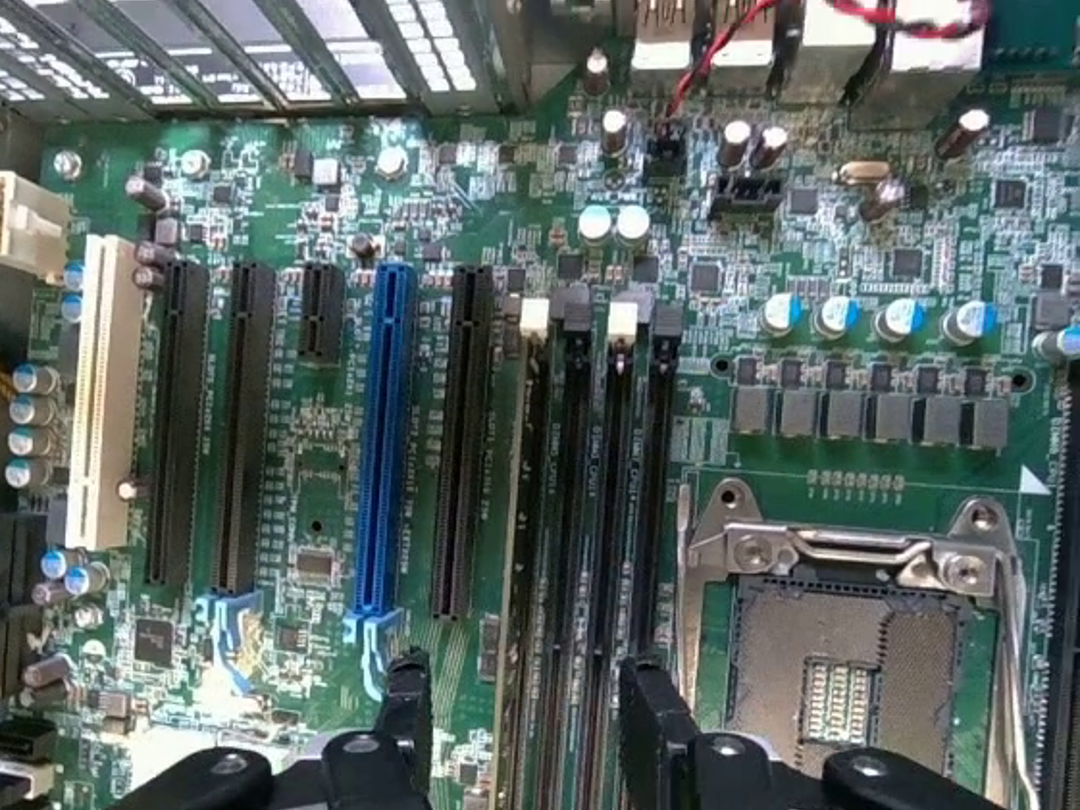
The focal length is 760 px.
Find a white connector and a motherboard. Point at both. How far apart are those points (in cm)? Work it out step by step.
White connector: pixel (33, 212), depth: about 20.6 cm
Motherboard: pixel (555, 391), depth: about 19.4 cm
Offset across the image: about 15.0 cm
Depth offset = 20.6 - 19.4 = 1.2 cm
Total distance = sqrt(offset across the image^2 + depth offset^2) = sqrt(15.0^2 + 1.2^2) = 15.0 cm
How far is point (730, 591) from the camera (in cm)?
18.4
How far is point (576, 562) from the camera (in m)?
0.190
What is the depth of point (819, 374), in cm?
18.2
